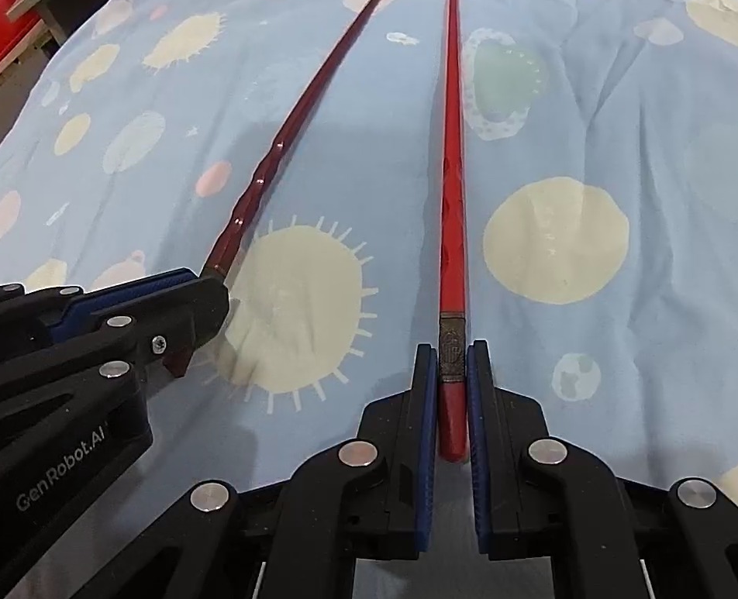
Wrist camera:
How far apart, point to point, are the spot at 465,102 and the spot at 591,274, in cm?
The straight-line distance between the spot at 465,102 and the spot at 591,274 is 9.1 cm.
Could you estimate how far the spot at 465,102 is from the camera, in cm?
The camera is separated from the spot at 465,102 by 17.9 cm.
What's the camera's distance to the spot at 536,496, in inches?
Measured from the camera, the spot at 536,496 is 2.8 in away.
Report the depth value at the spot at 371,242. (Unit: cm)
The z-distance from the camera to the spot at 371,242 is 16.1 cm.
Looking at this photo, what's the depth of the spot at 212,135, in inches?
Looking through the camera, the spot at 212,135 is about 8.5 in away.
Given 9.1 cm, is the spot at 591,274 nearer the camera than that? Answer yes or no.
No.
